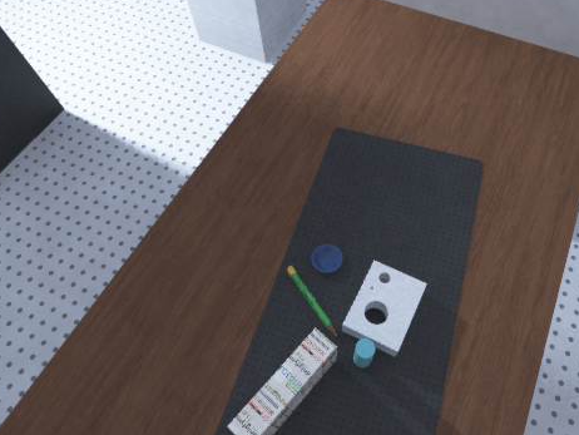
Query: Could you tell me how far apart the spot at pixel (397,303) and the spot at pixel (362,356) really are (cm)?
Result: Approx. 10.6 cm.
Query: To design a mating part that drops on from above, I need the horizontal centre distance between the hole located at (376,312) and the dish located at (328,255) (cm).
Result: Approx. 12.3 cm.
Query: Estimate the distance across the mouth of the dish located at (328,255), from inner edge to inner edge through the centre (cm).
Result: Approx. 4.3 cm.
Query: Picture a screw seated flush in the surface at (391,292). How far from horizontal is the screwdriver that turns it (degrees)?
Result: Approx. 90°.
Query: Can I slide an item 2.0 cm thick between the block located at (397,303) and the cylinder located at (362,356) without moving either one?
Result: No.
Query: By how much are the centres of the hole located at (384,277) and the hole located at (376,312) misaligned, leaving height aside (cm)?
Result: Approx. 5.7 cm.
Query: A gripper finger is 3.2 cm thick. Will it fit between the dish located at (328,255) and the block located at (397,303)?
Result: Yes.
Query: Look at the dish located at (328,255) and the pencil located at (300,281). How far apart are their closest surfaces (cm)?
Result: Approx. 2.8 cm.
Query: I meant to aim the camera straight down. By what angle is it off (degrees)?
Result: Approx. 30°.
